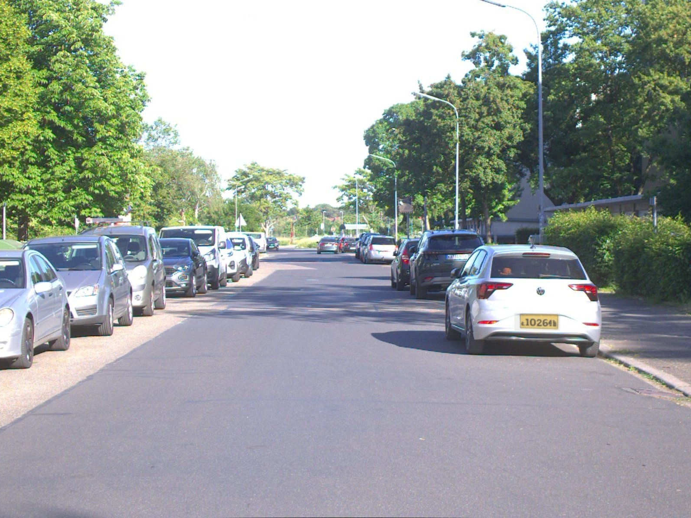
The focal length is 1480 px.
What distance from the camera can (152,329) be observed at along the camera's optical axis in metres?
24.3

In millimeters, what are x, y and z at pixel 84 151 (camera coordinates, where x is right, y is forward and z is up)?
(-8746, 49491, 3588)

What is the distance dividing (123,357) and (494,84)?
61.9 m

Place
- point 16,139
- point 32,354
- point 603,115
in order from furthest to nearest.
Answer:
point 603,115
point 16,139
point 32,354

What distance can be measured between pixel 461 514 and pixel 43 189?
1747 inches

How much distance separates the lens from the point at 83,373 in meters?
16.7

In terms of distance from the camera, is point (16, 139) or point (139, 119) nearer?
point (16, 139)

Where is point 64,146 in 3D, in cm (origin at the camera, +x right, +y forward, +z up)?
(-932, 4899, 372)

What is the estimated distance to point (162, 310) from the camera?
28882 millimetres

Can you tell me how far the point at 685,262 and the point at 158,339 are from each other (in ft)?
38.1

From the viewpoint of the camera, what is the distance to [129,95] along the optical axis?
49.5 m

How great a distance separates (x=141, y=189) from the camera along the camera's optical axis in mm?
48912

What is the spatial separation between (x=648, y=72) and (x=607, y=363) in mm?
56890

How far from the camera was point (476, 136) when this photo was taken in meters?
78.3

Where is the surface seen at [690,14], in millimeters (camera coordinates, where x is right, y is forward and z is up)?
(16322, 69982, 11480)

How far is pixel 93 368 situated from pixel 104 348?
125 inches

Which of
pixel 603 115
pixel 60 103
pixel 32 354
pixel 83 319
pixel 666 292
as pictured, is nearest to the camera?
pixel 32 354

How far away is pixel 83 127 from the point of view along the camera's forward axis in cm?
4837

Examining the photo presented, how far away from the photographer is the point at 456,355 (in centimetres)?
1904

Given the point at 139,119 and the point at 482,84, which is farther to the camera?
the point at 482,84

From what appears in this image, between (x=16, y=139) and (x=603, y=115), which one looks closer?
(x=16, y=139)

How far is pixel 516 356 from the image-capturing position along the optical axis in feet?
62.4

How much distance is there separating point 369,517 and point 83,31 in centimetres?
4171
